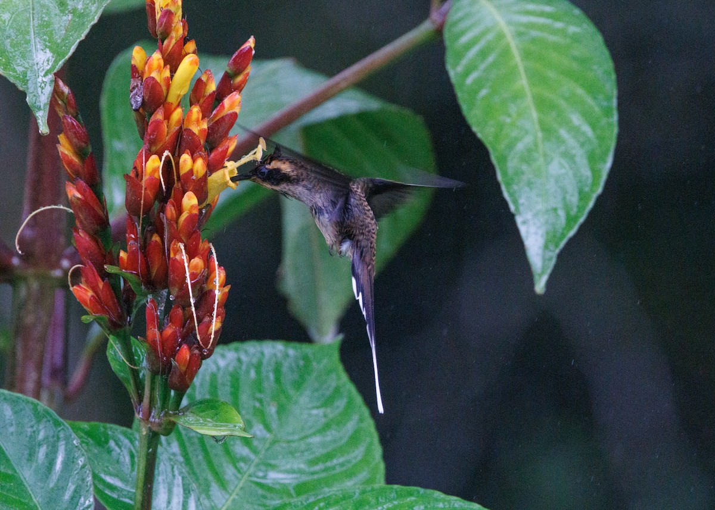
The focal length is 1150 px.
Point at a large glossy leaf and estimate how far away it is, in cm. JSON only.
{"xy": [322, 138], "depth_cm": 56.0}
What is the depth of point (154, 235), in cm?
30.6
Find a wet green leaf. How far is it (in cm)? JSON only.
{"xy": [356, 157], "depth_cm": 55.4}
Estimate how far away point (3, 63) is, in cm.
29.8
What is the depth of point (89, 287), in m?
0.311
